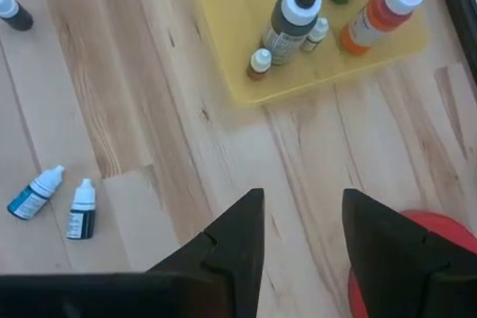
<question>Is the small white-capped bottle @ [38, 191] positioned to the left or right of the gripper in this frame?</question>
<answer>left</answer>
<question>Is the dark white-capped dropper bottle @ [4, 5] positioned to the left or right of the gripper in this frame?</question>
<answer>left</answer>
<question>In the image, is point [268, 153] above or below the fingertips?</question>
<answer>above</answer>
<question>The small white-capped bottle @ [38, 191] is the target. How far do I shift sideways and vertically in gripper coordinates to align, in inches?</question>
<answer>left 7.7 in, then down 2.9 in</answer>
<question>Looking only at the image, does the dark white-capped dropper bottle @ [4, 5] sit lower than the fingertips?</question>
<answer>no</answer>
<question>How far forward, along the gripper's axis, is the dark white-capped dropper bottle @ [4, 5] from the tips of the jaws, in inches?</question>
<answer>7.2 in</answer>
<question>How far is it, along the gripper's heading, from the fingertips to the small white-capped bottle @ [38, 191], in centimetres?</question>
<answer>13.7 cm</answer>
